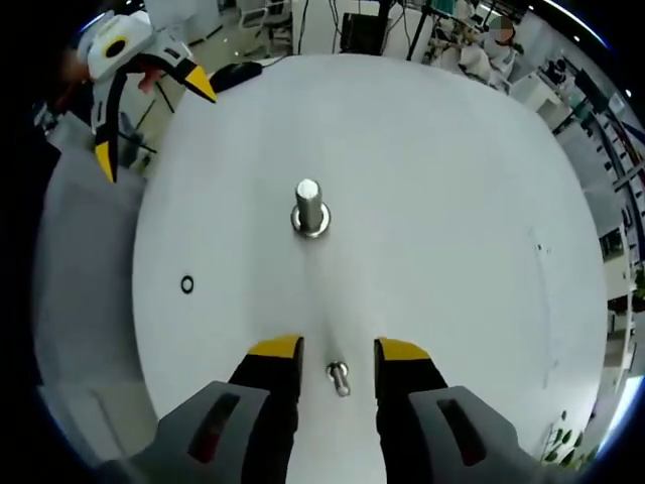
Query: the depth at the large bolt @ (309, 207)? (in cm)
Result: 15.2 centimeters.
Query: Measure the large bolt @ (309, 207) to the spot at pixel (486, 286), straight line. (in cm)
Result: 21.7 centimeters.
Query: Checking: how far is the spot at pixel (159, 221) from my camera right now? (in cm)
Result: 20.1 centimeters.
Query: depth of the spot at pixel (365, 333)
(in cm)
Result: 18.2 centimeters.
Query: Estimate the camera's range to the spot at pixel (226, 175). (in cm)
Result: 22.1 centimeters.
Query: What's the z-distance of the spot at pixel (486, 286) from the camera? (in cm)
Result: 20.0 centimeters.
